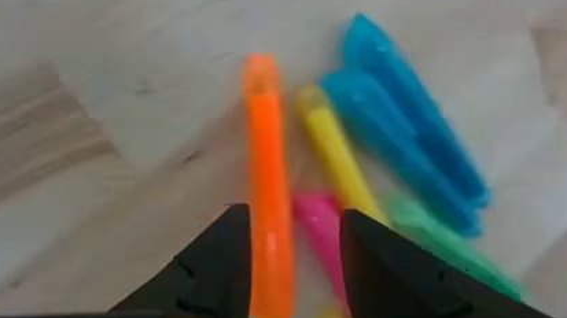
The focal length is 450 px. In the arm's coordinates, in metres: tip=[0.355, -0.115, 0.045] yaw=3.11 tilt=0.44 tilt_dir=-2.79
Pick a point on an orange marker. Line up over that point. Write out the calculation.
Orange marker: pixel (271, 193)
Where the gripper would land: (257, 196)
Offset right in the picture ~ 0.004 m
Offset up in the picture ~ 0.000 m
Picture right, in the arm's axes = (cos(yaw), sin(yaw)) = (cos(3.11), sin(3.11)) = (-1.000, 0.032)
Picture up, in the arm's axes = (-sin(yaw), cos(yaw)) = (-0.032, -1.000)
Move = offset right * picture right + offset up * picture up = 0.004 * (-1.000, 0.032) + 0.000 * (-0.032, -1.000) = (-0.004, 0.000) m
Target = tip + move = (0.355, -0.115) + (-0.004, 0.000) = (0.351, -0.115) m
Length of the move = sqrt((-0.004)**2 + 0.000**2) = 0.004 m
Already lined up (within 0.02 m)? 0.004 < 0.02, so yes
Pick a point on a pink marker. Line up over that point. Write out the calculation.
Pink marker: pixel (316, 207)
Where the gripper would land: (257, 196)
Offset right in the picture ~ 0.020 m
Offset up in the picture ~ -0.006 m
Picture right, in the arm's axes = (cos(yaw), sin(yaw)) = (cos(3.11), sin(3.11)) = (-1.000, 0.032)
Picture up, in the arm's axes = (-sin(yaw), cos(yaw)) = (-0.032, -1.000)
Move = offset right * picture right + offset up * picture up = 0.020 * (-1.000, 0.032) + (-0.006) * (-0.032, -1.000) = (-0.020, 0.007) m
Target = tip + move = (0.355, -0.115) + (-0.020, 0.007) = (0.335, -0.108) m
Length of the move = sqrt((-0.020)**2 + 0.007**2) = 0.021 m
Already lined up (within 0.02 m)? 0.021 >= 0.02, so no
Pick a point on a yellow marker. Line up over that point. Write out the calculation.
Yellow marker: pixel (316, 113)
Where the gripper would land: (257, 196)
Offset right in the picture ~ 0.019 m
Offset up in the picture ~ 0.025 m
Picture right, in the arm's axes = (cos(yaw), sin(yaw)) = (cos(3.11), sin(3.11)) = (-1.000, 0.032)
Picture up, in the arm's axes = (-sin(yaw), cos(yaw)) = (-0.032, -1.000)
Move = offset right * picture right + offset up * picture up = 0.019 * (-1.000, 0.032) + 0.025 * (-0.032, -1.000) = (-0.020, -0.024) m
Target = tip + move = (0.355, -0.115) + (-0.020, -0.024) = (0.335, -0.139) m
Length of the move = sqrt((-0.020)**2 + (-0.024)**2) = 0.031 m
Already lined up (within 0.02 m)? 0.031 >= 0.02, so no
